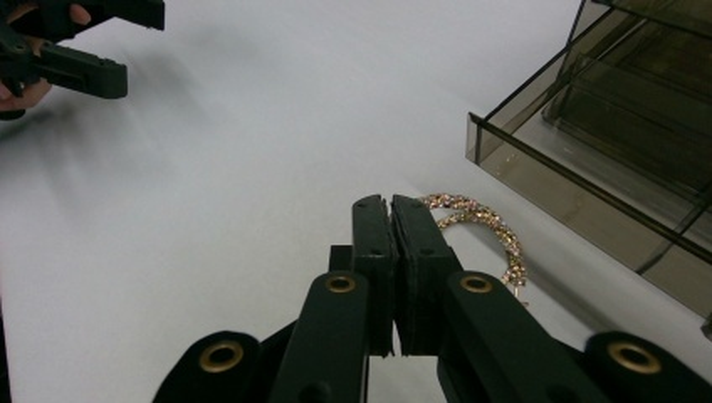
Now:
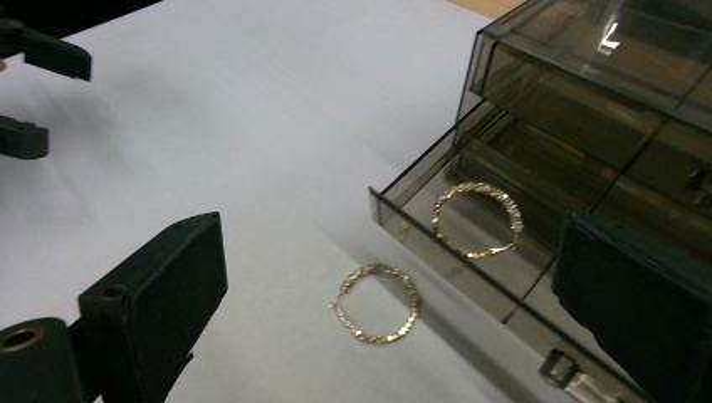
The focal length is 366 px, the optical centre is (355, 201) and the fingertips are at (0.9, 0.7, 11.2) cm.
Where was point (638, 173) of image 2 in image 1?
out of view
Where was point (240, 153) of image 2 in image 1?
[313, 102]
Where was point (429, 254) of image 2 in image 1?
[543, 189]
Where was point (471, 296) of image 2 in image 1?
[595, 240]
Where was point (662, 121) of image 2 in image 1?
out of view
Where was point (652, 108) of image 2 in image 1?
out of view
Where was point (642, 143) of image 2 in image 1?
out of view
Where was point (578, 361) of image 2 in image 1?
out of view
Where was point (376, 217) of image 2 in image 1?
[473, 153]
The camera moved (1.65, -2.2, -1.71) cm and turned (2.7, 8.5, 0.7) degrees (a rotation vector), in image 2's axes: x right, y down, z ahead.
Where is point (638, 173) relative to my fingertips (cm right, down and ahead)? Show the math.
Match in image 1: out of view, so can't triangulate
Depth by eye ≈ 14.8 cm
Right of the camera ≈ 11.6 cm
Down from the camera ≈ -1.1 cm
Offset = (right, down, depth) - fingertips = (11.6, -1.1, 14.8) - (0.9, 0.7, 11.2) = (10.7, -1.8, 3.6) cm
Between the fingers? no
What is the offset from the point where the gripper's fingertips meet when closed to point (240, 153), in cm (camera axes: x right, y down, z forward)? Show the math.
Match in image 1: (313, 102)
Lens distortion: small
Corrected for the turn = (313, 102) rotated by (-2.7, -8.5, -0.7) degrees = (256, 119)
Parallax in y = 119 - 153 = -34 px
Pixels from centre = 119 - 201 = -82 px
Depth = (focal length * move down - pixels from centre * move ahead) / parallax = (366 * (-2.2) - (-82) * (-1.71)) / (-34) = (-805.2 - 140.22) / (-34) = -945.42 / (-34) = 27.8 cm
Right of the camera = (x - centre x) * depth / focal length = (240 - 355) * 27.8 / 366 = -8.7 cm
Down from the camera = (y - centre y) * depth / focal length = (153 - 201) * 27.8 / 366 = -3.6 cm
Offset = (right, down, depth) - fingertips = (-8.7, -3.6, 27.8) - (0.9, 0.7, 11.2) = (-9.6, -4.3, 16.6) cm
Between the fingers? no
